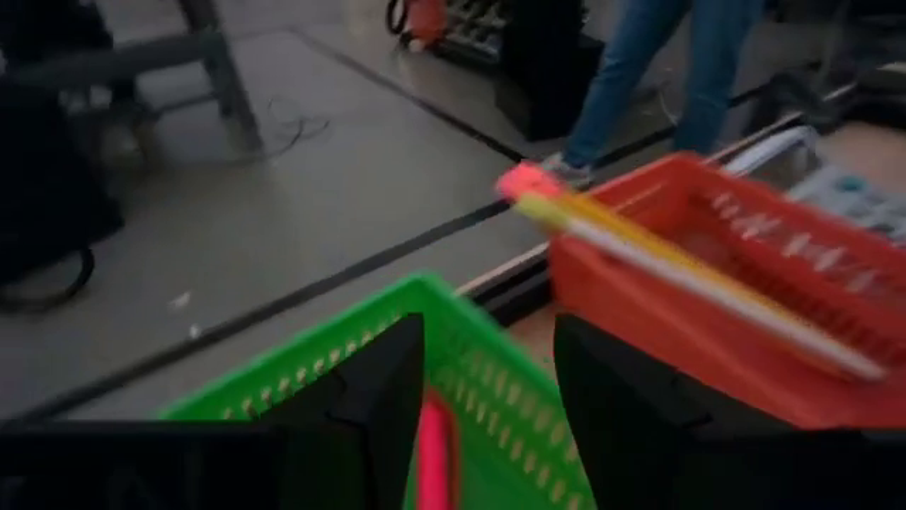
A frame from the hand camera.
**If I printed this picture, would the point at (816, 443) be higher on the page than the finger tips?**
No.

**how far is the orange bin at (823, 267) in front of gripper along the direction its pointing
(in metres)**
0.104 m in the pointing direction.

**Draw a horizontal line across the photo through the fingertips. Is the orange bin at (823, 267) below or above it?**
In the photo, the orange bin at (823, 267) is above the fingertips.

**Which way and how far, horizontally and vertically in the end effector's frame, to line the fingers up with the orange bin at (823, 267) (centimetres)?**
Go 16.3 cm to the right and 2.1 cm down.

